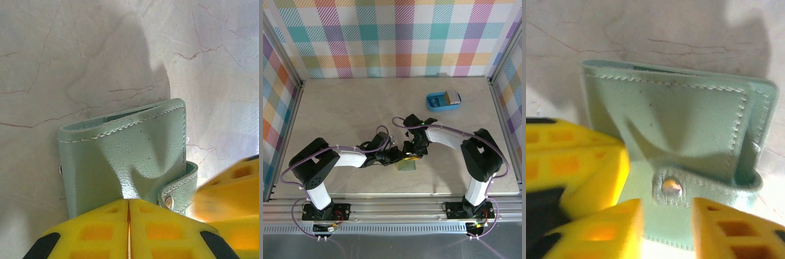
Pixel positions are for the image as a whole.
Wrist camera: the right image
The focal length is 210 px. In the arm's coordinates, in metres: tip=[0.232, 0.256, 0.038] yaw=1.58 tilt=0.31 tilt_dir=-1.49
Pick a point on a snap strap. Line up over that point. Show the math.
Snap strap: at (672, 186)
Where the gripper would land: (671, 197)
Gap right in the picture ≈ 0.000 m
Gap up in the picture ≈ 0.006 m
Picture right, in the arm's axes = (cos(yaw), sin(yaw)) = (cos(1.58), sin(1.58)) = (-0.009, 1.000)
Picture up, in the arm's axes = (-sin(yaw), cos(yaw)) = (-1.000, -0.009)
Move = gap right × picture right + gap up × picture up = 0.000 × (-0.009, 1.000) + 0.006 × (-1.000, -0.009) = (-0.006, 0.000) m
Target = tip + move = (0.232, 0.256) + (-0.006, 0.000) = (0.226, 0.256) m
Distance to move = √((-0.006)² + 0.000²) = 0.006 m
Lined up already (within 0.02 m)? 0.006 < 0.02, so yes
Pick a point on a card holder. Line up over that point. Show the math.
Card holder: at (676, 121)
Where the gripper would land: (671, 197)
Gap right in the picture ≈ 0.001 m
Gap up in the picture ≈ 0.038 m
Picture right, in the arm's axes = (cos(yaw), sin(yaw)) = (cos(1.58), sin(1.58)) = (-0.009, 1.000)
Picture up, in the arm's axes = (-sin(yaw), cos(yaw)) = (-1.000, -0.009)
Move = gap right × picture right + gap up × picture up = 0.001 × (-0.009, 1.000) + 0.038 × (-1.000, -0.009) = (-0.038, 0.001) m
Target = tip + move = (0.232, 0.256) + (-0.038, 0.001) = (0.194, 0.257) m
Distance to move = √((-0.038)² + 0.001²) = 0.038 m
Lined up already (within 0.02 m)? 0.038 ≥ 0.02, so no
